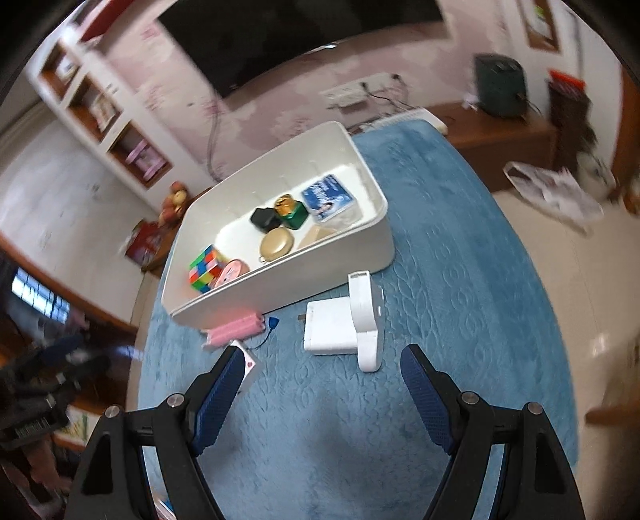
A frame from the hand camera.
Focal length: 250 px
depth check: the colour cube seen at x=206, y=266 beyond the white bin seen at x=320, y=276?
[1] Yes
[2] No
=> 1
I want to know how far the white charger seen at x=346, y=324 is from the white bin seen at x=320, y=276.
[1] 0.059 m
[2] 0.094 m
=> 1
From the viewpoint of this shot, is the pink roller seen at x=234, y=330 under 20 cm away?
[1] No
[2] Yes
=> 1
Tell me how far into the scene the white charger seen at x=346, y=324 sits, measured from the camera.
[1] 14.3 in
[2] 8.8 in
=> 2
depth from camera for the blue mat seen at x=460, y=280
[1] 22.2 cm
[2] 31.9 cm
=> 1
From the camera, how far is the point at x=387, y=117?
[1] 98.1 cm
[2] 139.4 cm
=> 1
